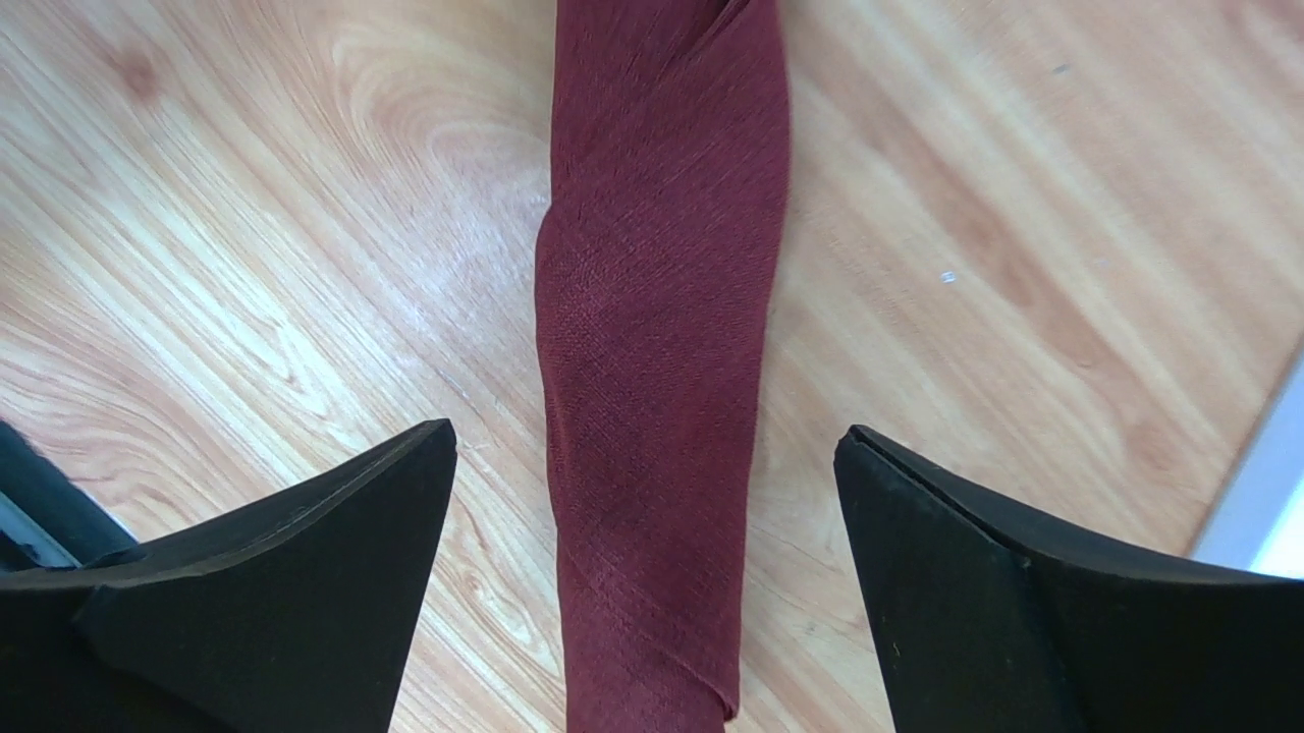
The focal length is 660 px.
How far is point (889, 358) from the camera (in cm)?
20.0
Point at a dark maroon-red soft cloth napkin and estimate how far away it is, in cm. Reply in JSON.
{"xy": [663, 222], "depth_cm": 18.8}
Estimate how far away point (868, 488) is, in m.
0.128
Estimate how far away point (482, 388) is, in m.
0.206
